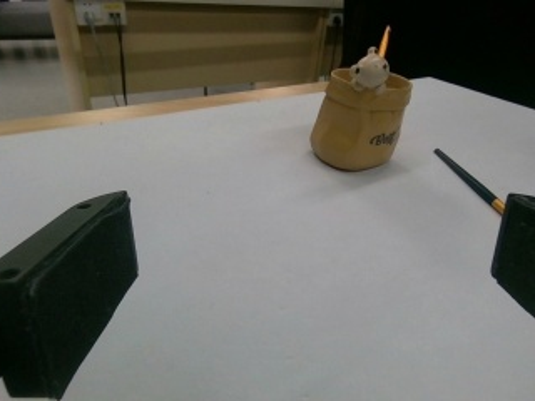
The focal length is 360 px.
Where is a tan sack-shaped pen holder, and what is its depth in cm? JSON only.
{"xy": [355, 132], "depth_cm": 31.5}
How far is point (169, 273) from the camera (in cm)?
21.1
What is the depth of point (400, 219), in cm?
28.0
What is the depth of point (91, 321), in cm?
7.3
